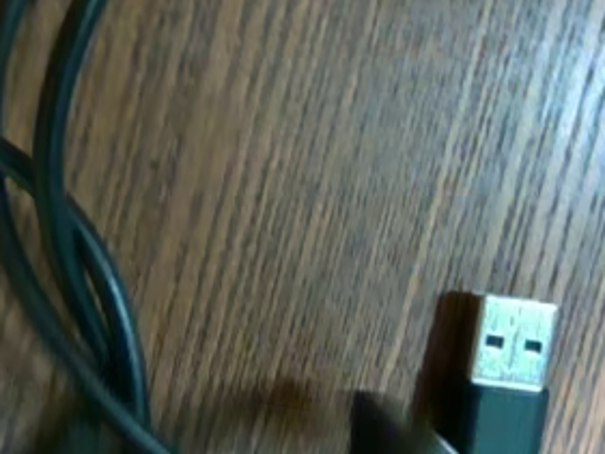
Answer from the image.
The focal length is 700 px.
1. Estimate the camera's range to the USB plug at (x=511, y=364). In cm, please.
It's about 10.8 centimeters away.
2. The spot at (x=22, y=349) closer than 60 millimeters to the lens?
No
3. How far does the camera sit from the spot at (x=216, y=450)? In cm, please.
It's 10.5 centimeters away.
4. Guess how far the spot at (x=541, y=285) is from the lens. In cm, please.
11.3 centimeters or so.
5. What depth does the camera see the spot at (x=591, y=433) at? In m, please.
I'd estimate 0.118 meters.
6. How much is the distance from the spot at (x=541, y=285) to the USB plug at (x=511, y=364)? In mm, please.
It's about 14 millimeters.
